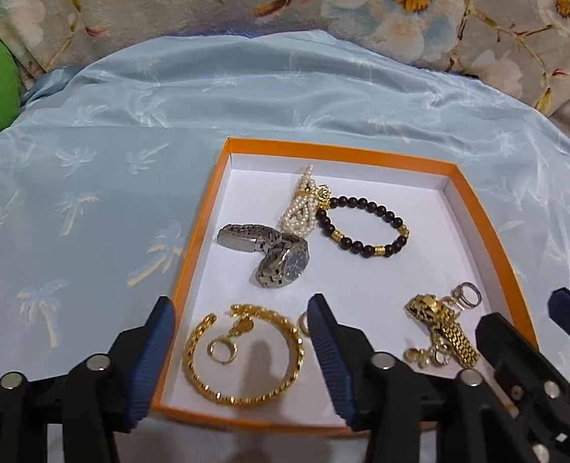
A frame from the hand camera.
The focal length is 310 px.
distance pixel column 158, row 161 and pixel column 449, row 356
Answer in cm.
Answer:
Approx. 27.8 cm.
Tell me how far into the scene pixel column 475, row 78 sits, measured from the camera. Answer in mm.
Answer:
Approx. 421 mm.
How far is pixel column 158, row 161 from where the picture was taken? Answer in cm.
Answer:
Approx. 26.6 cm.
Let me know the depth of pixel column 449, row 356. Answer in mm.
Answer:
Approx. 160 mm.
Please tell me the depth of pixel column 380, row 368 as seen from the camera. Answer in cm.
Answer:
Approx. 7.7 cm.
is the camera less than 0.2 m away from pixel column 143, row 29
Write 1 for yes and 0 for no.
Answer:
0
